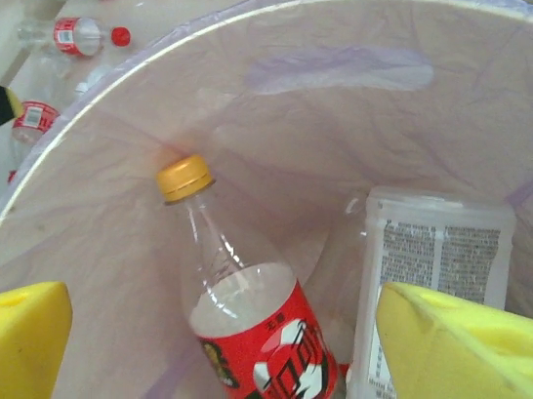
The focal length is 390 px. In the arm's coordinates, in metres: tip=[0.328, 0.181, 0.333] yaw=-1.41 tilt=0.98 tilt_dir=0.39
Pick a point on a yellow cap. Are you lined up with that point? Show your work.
Yellow cap: at (184, 179)
Where the gripper would land if it went straight down: (300, 335)
Gap right in the picture ≈ -0.050 m
Gap up in the picture ≈ 0.077 m
Picture right, in the arm's axes = (cos(yaw), sin(yaw)) = (cos(-1.41), sin(-1.41)) = (0.160, -0.987)
Picture up, in the arm's axes = (-sin(yaw), cos(yaw)) = (0.987, 0.160)
Move = gap right × picture right + gap up × picture up = -0.050 × (0.160, -0.987) + 0.077 × (0.987, 0.160) = (0.068, 0.062) m
Target = tip + move = (0.328, 0.181) + (0.068, 0.062) = (0.396, 0.243) m
Length of the move = √(0.068² + 0.062²) = 0.092 m
Lined up (within 0.02 m)? 0.092 ≥ 0.02, so no
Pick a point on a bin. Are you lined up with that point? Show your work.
Bin: at (316, 94)
Where the gripper would land if it went straight down: (300, 335)
Gap right in the picture ≈ 0.026 m
Gap up in the picture ≈ 0.119 m
Picture right, in the arm's axes = (cos(yaw), sin(yaw)) = (cos(-1.41), sin(-1.41)) = (0.160, -0.987)
Picture up, in the arm's axes = (-sin(yaw), cos(yaw)) = (0.987, 0.160)
Move = gap right × picture right + gap up × picture up = 0.026 × (0.160, -0.987) + 0.119 × (0.987, 0.160) = (0.122, -0.007) m
Target = tip + move = (0.328, 0.181) + (0.122, -0.007) = (0.450, 0.174) m
Length of the move = √(0.122² + (-0.007)²) = 0.122 m
Lined up (within 0.02 m)? 0.122 ≥ 0.02, so no
